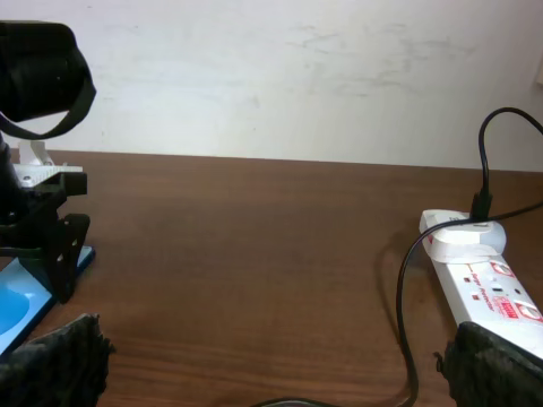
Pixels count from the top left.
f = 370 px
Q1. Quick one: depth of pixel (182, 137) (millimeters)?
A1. It's roughly 632 mm from the lens.

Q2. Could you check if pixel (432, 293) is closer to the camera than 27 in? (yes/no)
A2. yes

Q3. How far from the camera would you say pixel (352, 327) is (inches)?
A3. Its depth is about 12.2 in.

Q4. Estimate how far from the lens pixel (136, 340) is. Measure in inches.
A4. It's roughly 11.7 in from the lens.

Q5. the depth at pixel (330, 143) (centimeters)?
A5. It's roughly 61.0 cm from the lens.

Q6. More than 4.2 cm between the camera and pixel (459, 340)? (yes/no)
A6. yes

